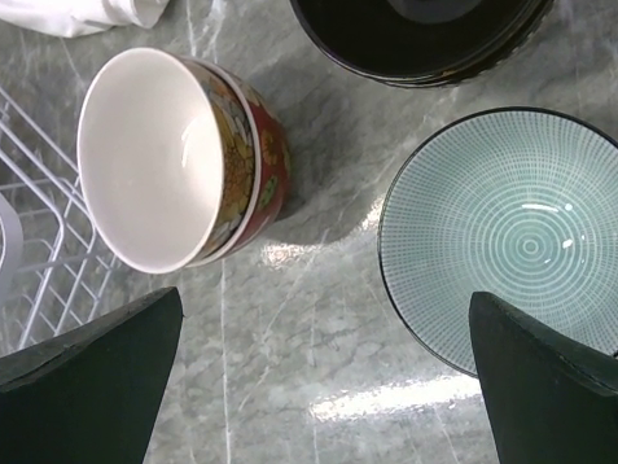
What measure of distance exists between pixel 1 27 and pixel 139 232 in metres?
0.317

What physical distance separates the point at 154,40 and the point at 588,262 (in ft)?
1.061

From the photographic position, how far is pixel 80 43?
42.2cm

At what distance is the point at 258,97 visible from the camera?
276 mm

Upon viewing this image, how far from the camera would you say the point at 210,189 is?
0.318 m

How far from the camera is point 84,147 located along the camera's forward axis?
0.975 feet

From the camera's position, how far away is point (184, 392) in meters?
0.391

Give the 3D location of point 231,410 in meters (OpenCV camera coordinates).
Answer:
(-0.055, 0.128, 0.366)

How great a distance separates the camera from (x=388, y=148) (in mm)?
286

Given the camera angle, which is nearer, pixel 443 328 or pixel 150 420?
pixel 150 420

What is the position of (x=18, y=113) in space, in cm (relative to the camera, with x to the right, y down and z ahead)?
(-26.3, -10.8, 47.7)

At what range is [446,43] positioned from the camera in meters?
0.218

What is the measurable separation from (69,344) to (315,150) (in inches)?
8.96

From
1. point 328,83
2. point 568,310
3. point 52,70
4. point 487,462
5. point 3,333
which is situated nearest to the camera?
point 568,310

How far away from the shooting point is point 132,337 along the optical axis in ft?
0.392

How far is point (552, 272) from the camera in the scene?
22.9 cm

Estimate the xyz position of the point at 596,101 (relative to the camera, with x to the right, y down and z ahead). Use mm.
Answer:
(134, -61, 229)

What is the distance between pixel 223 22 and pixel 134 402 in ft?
0.937

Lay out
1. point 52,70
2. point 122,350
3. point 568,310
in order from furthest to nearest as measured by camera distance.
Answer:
1. point 52,70
2. point 568,310
3. point 122,350

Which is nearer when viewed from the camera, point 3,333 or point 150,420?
point 150,420

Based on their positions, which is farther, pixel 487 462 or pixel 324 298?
pixel 324 298

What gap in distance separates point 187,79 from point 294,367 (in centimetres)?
18.7

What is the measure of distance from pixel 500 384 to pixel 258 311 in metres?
0.244
